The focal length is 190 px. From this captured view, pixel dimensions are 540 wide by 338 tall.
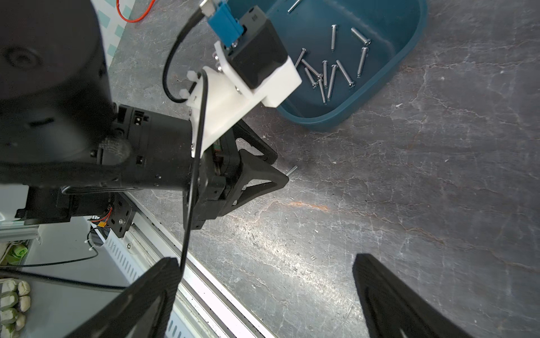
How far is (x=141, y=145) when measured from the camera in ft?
0.443

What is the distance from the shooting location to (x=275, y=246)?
262mm

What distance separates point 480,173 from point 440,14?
0.580ft

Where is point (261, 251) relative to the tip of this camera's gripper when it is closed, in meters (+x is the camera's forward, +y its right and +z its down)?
(0.174, -0.007, 0.065)

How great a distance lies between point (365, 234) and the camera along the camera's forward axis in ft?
0.722

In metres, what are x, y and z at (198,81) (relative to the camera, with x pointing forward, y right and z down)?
(0.133, -0.048, -0.054)

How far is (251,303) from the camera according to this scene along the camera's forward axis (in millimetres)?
264

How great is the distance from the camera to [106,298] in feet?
1.289

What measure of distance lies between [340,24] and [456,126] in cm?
18.9

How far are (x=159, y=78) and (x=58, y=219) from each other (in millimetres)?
320

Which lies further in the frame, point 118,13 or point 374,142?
point 118,13

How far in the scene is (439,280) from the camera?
0.188 metres

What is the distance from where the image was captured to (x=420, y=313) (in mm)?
60

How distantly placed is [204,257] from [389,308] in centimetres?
29.3

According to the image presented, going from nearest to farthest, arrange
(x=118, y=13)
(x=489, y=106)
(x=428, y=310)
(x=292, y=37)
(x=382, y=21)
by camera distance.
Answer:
(x=428, y=310) → (x=489, y=106) → (x=382, y=21) → (x=292, y=37) → (x=118, y=13)

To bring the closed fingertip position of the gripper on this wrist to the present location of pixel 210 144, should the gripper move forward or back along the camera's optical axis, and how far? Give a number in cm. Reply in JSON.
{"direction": "forward", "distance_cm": 4.5}

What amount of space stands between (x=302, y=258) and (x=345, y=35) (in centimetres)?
28.9

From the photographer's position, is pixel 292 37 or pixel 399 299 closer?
pixel 399 299

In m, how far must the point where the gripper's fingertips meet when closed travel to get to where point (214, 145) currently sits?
0.094

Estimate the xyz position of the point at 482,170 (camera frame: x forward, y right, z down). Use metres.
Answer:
(0.187, 0.215, 0.007)

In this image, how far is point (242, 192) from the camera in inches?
6.93

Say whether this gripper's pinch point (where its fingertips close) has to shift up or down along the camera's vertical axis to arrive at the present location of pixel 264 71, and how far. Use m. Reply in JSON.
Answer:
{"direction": "up", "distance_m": 0.107}

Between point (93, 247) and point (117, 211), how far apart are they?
0.116 metres

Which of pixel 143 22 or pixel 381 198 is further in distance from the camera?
pixel 143 22

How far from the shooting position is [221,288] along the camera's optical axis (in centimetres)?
28.8

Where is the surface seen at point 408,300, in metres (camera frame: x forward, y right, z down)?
(0.065, 0.049, 0.044)

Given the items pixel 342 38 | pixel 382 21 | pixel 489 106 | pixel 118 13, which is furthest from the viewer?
pixel 118 13
